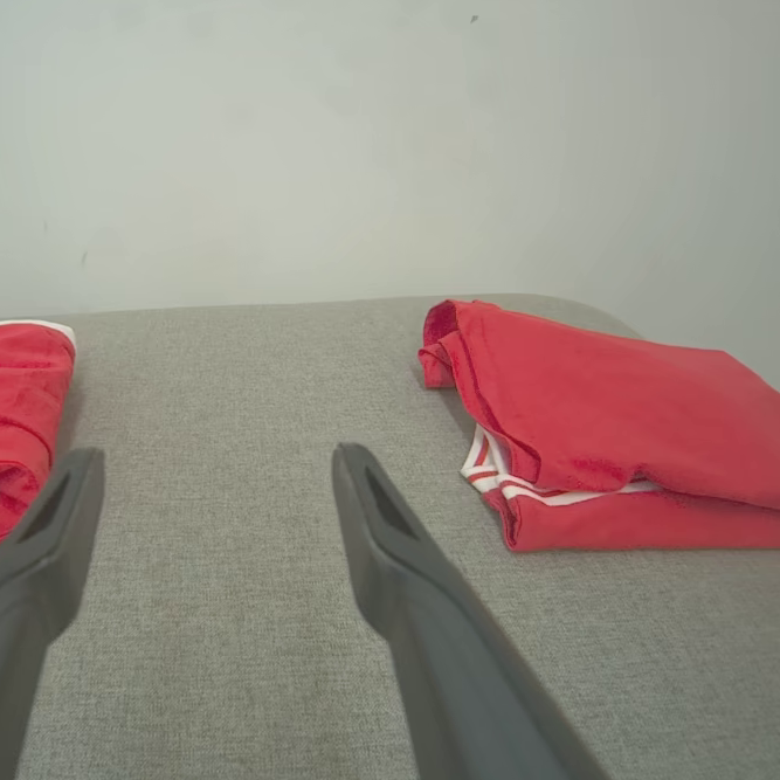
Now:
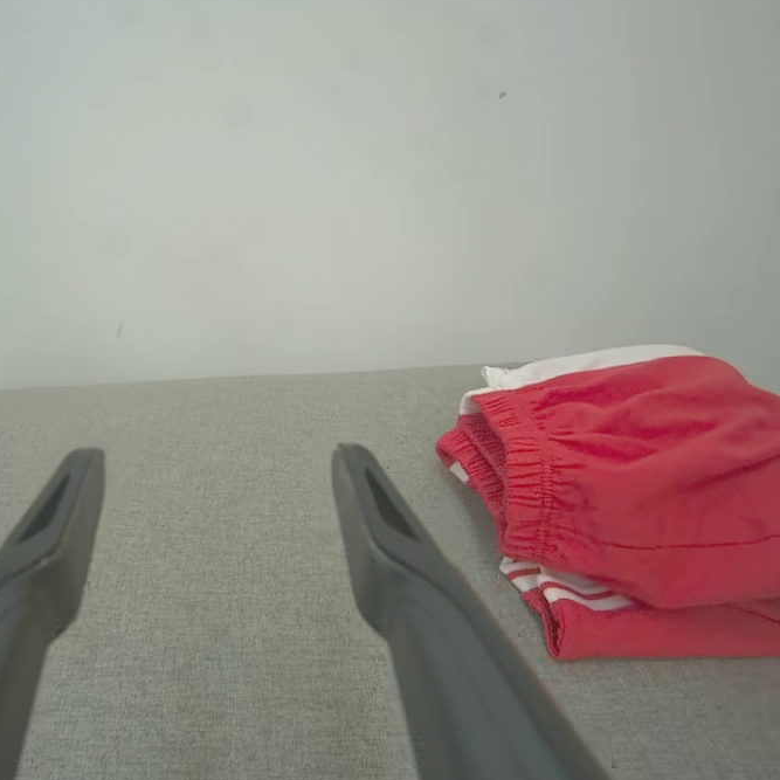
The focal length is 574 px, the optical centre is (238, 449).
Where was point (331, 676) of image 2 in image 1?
[301, 570]
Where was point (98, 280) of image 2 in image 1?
[58, 205]
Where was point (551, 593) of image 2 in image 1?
[509, 491]
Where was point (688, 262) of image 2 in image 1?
[646, 200]
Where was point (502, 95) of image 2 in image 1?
[473, 18]
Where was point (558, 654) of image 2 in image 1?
[514, 546]
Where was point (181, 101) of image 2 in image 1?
[144, 11]
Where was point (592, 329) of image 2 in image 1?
[552, 265]
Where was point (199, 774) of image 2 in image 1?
[176, 660]
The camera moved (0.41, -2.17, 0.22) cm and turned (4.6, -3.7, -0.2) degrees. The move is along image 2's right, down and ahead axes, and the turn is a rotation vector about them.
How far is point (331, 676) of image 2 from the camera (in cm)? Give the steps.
Same point in image 1: (301, 570)
Lens distortion: small
Corrected for the turn = (301, 570) rotated by (-4.6, 3.7, 0.2) degrees = (340, 621)
Parallax in y = 621 − 676 = -55 px
Pixels from centre = 621 − 449 = 172 px
Depth = (focal length × move down − pixels from centre × move ahead) ÷ parallax = (574 × (-2.17) − 172 × 0.22) ÷ (-55) = (-1245.58 − 37.84) ÷ (-55) = -1283.42 ÷ (-55) = 23.3 cm
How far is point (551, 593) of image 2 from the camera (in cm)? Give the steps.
Same point in image 1: (509, 491)
Lens distortion: small
Corrected for the turn = (509, 491) rotated by (-4.6, 3.7, 0.2) degrees = (558, 541)
Parallax in y = 541 − 593 = -52 px
Pixels from centre = 541 − 449 = 92 px
Depth = (focal length × move down − pixels from centre × move ahead) ÷ parallax = (574 × (-2.17) − 92 × 0.22) ÷ (-52) = (-1245.58 − 20.24) ÷ (-52) = -1265.82 ÷ (-52) = 24.3 cm
